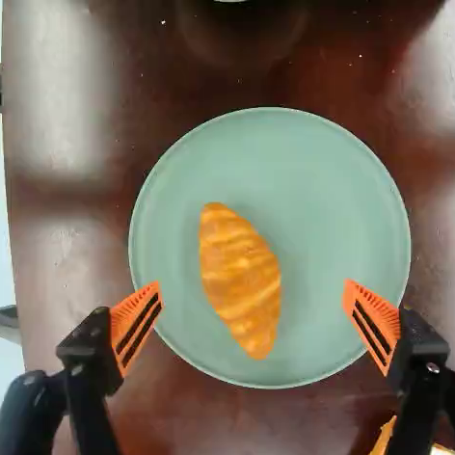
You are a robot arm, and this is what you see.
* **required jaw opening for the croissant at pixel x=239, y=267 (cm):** 6
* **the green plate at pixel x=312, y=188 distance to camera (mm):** 211
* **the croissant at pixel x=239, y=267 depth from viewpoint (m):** 0.18
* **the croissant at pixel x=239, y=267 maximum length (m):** 0.11
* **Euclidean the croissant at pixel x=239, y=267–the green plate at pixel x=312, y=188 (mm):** 100
